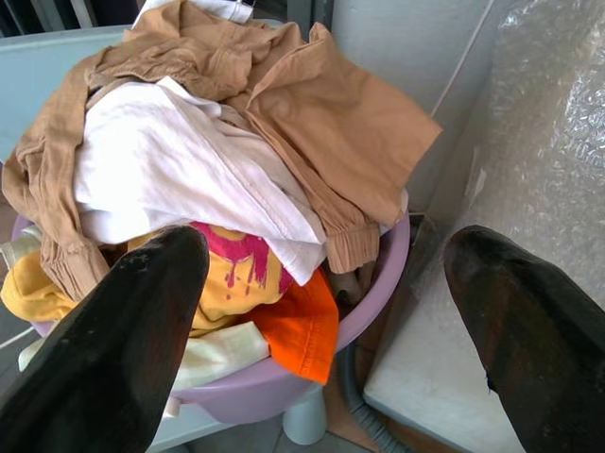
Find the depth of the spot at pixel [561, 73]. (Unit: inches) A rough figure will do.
The spot at pixel [561, 73] sits about 9 in away.
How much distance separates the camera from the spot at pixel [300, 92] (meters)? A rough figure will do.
The spot at pixel [300, 92] sits about 0.30 m away.
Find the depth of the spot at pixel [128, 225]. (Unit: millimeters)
Depth: 209 mm.
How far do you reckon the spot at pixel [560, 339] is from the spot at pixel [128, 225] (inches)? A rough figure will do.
About 8 in.
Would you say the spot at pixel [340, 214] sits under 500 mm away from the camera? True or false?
True
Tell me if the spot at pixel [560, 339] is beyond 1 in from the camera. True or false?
True
